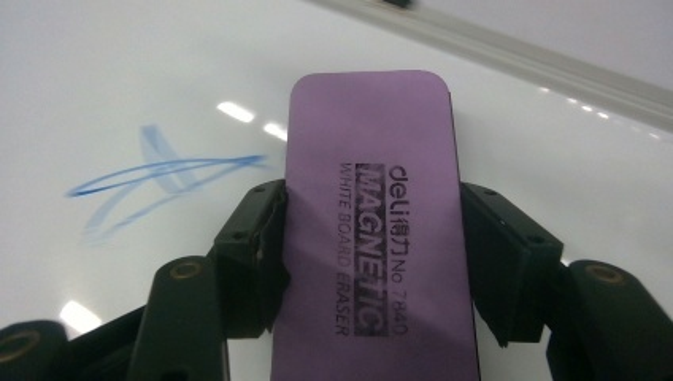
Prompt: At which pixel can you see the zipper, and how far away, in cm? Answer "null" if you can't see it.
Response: null

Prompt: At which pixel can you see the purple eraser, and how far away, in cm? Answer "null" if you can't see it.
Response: (373, 230), 8 cm

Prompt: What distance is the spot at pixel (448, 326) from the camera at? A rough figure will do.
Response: 8 cm

